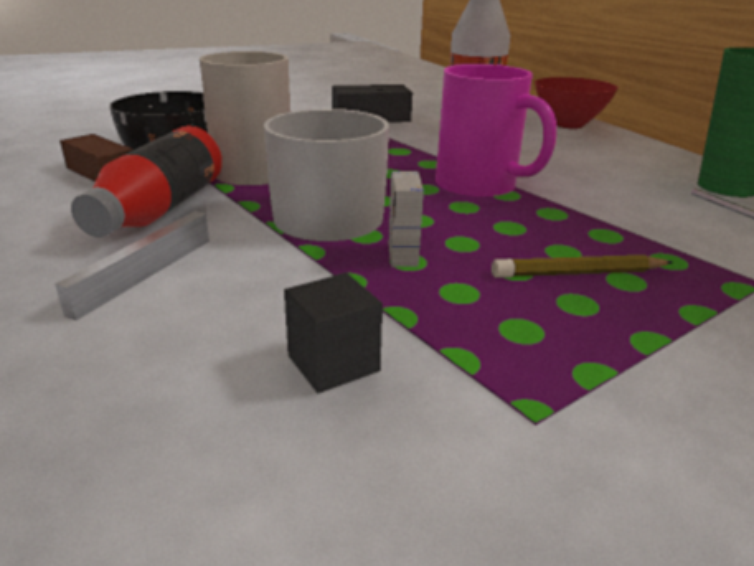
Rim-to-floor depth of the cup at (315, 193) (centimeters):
7 cm
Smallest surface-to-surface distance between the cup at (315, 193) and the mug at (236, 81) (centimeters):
5 cm
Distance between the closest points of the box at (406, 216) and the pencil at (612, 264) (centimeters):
5 cm
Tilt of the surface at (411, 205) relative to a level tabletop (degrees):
90 degrees
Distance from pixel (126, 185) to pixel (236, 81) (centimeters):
13 cm
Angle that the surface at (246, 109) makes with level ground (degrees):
90 degrees
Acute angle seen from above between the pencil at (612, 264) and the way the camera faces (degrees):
82 degrees
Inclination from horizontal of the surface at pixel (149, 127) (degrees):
85 degrees
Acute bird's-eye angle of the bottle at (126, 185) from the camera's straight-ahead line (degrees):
13 degrees
